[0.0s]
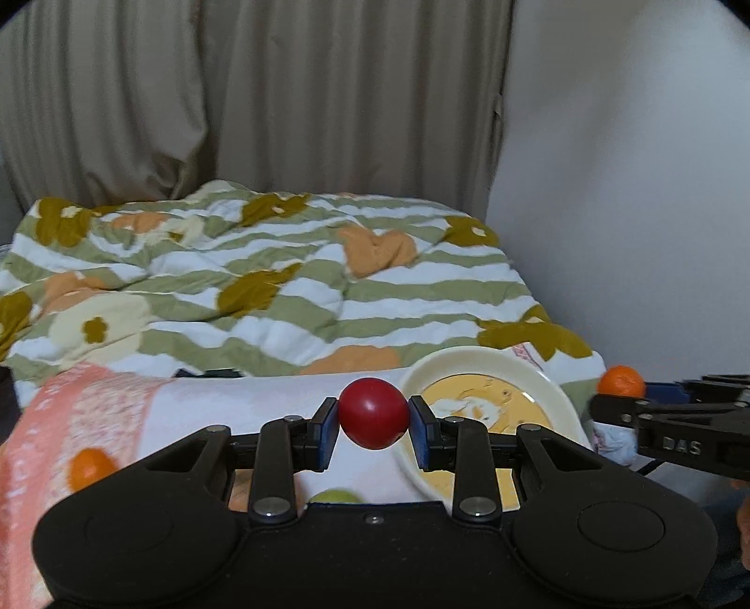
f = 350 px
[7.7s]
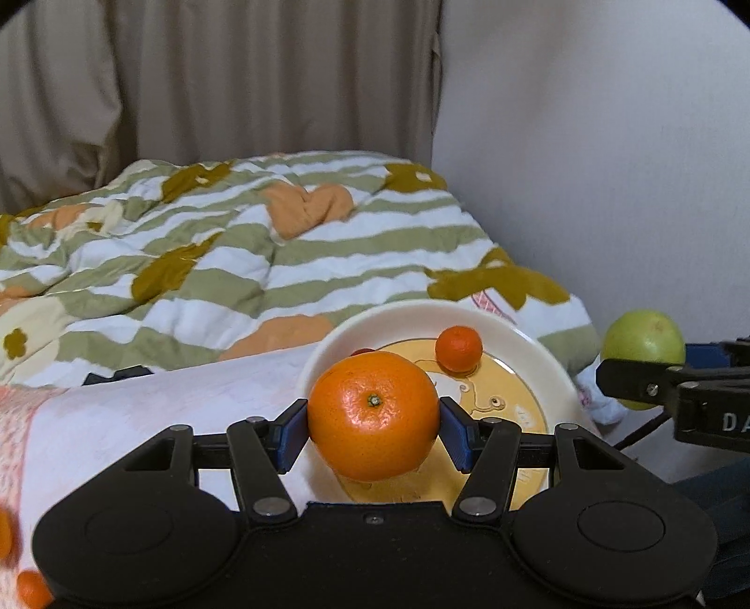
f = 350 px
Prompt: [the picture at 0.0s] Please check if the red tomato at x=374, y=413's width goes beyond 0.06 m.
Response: no

